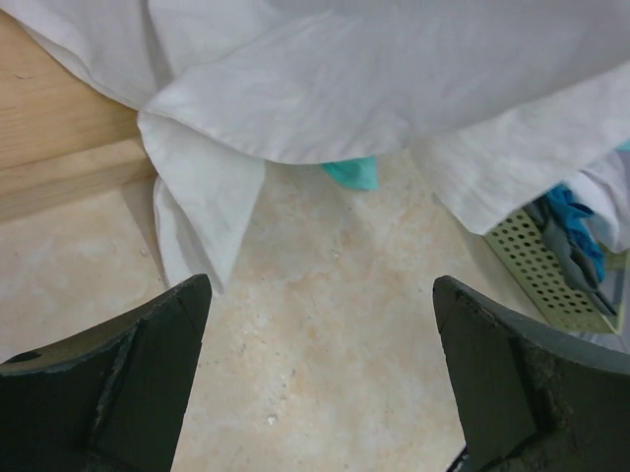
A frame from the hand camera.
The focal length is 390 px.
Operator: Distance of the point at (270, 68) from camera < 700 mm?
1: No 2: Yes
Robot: 2
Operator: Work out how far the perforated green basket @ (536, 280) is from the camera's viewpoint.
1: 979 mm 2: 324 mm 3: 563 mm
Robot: 3
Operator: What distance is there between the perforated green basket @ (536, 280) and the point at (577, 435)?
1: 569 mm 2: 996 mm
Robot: 1
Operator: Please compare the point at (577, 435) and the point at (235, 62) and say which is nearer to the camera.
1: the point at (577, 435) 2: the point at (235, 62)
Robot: 1
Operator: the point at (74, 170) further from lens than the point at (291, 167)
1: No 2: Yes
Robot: 1
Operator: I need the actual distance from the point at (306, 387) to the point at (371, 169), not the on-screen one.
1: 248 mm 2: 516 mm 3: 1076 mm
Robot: 1
